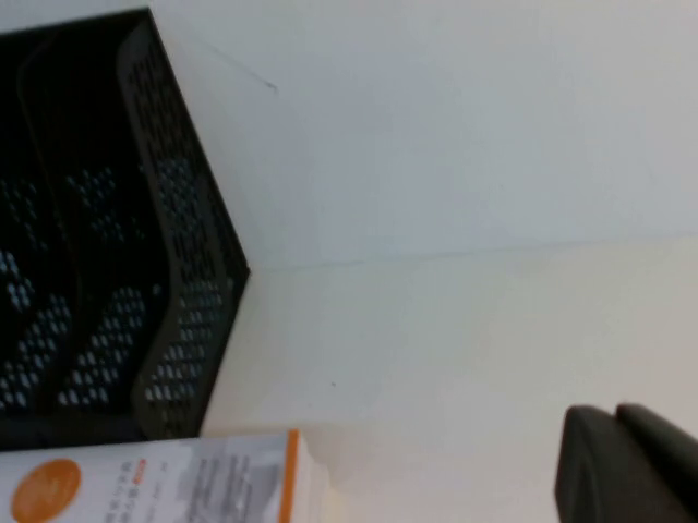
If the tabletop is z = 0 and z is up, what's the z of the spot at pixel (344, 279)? 0mm
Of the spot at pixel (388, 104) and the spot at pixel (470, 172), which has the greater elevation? the spot at pixel (388, 104)
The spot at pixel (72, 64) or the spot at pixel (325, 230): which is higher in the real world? the spot at pixel (72, 64)
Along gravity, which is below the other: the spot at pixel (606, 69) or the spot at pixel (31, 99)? the spot at pixel (606, 69)
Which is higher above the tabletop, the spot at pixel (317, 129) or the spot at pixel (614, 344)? the spot at pixel (317, 129)
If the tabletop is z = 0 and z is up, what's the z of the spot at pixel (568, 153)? 95mm
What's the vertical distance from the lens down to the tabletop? 422mm
